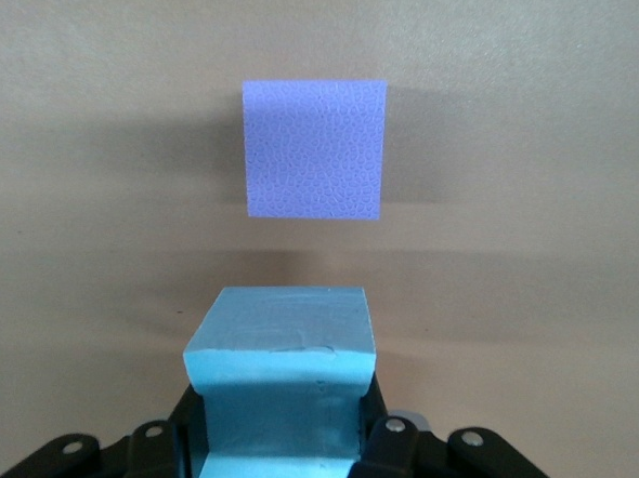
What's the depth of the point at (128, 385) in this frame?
12.3 inches
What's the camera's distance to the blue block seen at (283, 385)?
5.3 inches
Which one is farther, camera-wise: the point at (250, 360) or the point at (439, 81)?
the point at (439, 81)
